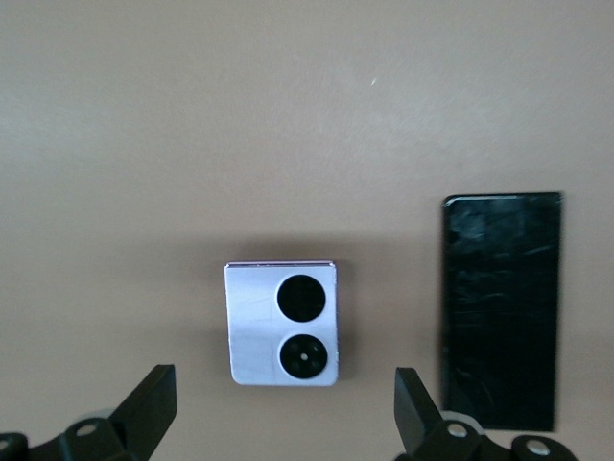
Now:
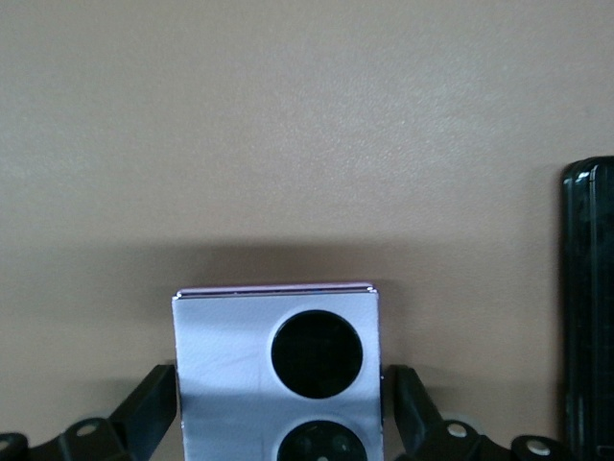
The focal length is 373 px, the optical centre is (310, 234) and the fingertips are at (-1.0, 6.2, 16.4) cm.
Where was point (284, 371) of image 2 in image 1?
[284, 307]
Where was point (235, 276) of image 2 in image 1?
[258, 256]
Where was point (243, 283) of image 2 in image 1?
[262, 260]
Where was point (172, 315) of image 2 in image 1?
[222, 278]
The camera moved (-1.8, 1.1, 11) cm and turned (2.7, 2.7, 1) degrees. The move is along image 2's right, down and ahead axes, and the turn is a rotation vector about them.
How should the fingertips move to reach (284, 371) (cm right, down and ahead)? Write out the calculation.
In image 1: (284, 307)
Lens distortion: small
Without the rotation = (284, 307) rotated by (-2.7, -2.7, -1) degrees = (267, 326)
Parallax in y = 326 − 371 = -45 px
Pixels from centre = 326 − 234 = 92 px
Depth = (focal length × move down − pixels from centre × move ahead) / parallax = (373 × 1.1 − 92 × 11) / (-45) = (410.3 − 1012) / (-45) = -601.7 / (-45) = 13.4 cm
Right of the camera = (x − centre x) × depth / focal length = (284 − 310) × 13.4 / 373 = -0.9 cm
Down from the camera = (y − centre y) × depth / focal length = (371 − 234) × 13.4 / 373 = 4.9 cm
From the fingertips = (right, down, depth) − fingertips = (-0.9, 4.9, 13.4) − (-1.0, 6.2, 16.4) = (0.1, -1.3, -3.0) cm
Between the fingers? maybe
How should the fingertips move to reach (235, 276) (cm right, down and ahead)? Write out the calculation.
In image 1: (258, 256)
Lens distortion: small
Without the rotation = (258, 256) rotated by (-2.7, -2.7, -1) degrees = (240, 275)
Parallax in x = 240 − 235 = 5 px, too small to triangulate
Depth ≈ 14.4 cm
Right of the camera = (x − centre x) × depth / focal length = (235 − 310) × 14.4 / 373 = -2.9 cm
Down from the camera = (y − centre y) × depth / focal length = (276 − 234) × 14.4 / 373 = 1.6 cm
From the fingertips = (right, down, depth) − fingertips = (-2.9, 1.6, 14.4) − (-1.0, 6.2, 16.4) = (-1.9, -4.6, -2.0) cm
Between the fingers? no
